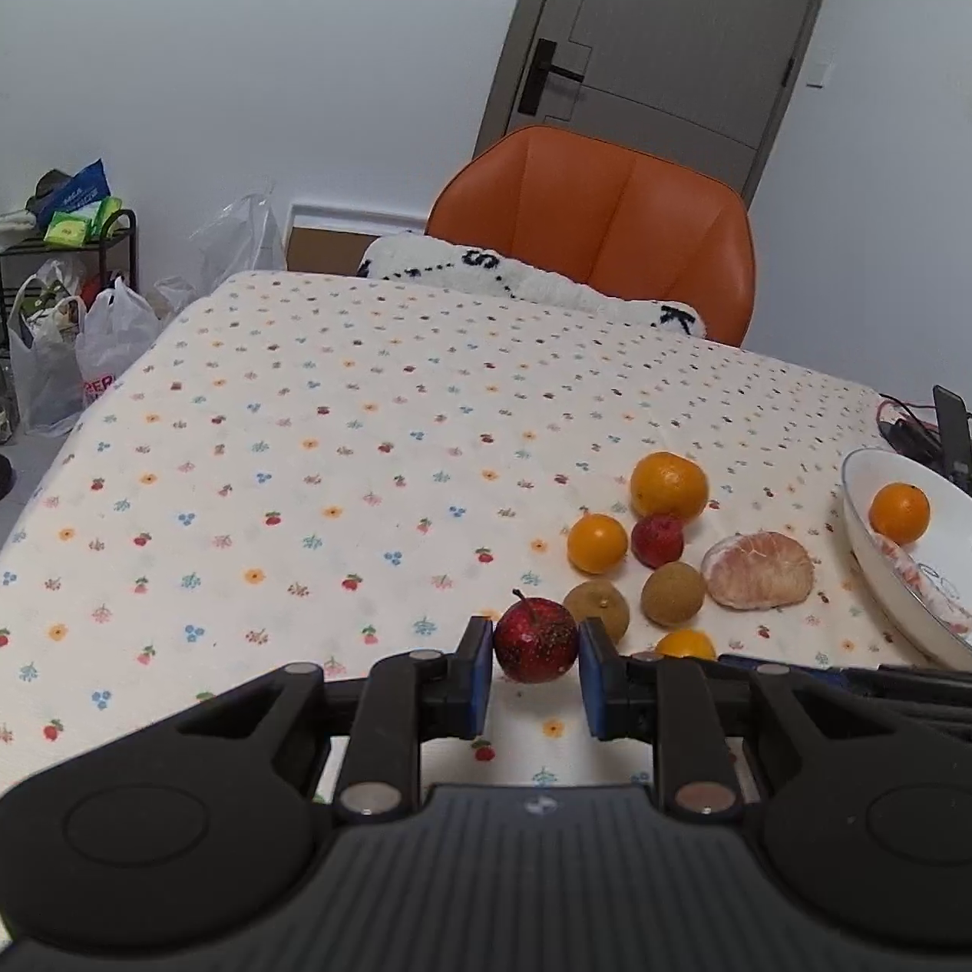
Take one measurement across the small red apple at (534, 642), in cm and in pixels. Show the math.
Real span ≈ 2.5 cm
Edges: (525, 683), (546, 598)
Apparent span = √((546 - 525)² + (683 - 598)²) = 88 px
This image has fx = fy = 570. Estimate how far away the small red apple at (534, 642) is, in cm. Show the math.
Distance from the camera = focal length · real span / apparent span = 570 · 2.5 / 88 = 16.2 cm
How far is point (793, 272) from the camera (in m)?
1.41
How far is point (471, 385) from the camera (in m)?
0.34
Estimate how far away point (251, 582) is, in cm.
18.7
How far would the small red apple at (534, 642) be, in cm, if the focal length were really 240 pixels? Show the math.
Distance from the camera = focal length · real span / apparent span = 240 · 2.5 / 88 = 6.8 cm
